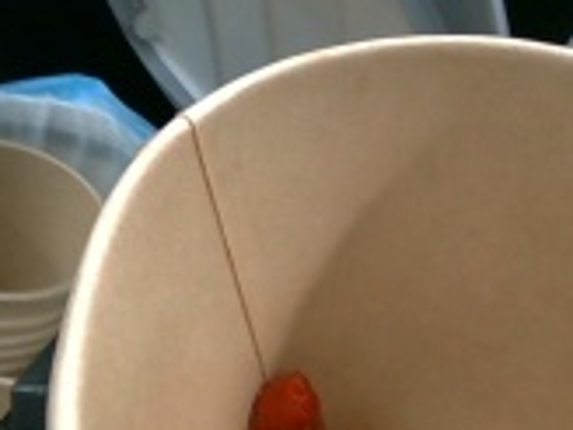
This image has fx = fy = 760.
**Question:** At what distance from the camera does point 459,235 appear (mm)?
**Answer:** 117 mm

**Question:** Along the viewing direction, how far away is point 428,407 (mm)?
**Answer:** 151 mm

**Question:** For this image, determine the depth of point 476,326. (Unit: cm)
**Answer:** 13.1 cm

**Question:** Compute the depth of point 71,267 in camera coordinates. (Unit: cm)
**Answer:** 29.9 cm

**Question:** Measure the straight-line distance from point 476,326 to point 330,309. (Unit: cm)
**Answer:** 2.6 cm

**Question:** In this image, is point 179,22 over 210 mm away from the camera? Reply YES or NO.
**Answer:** YES

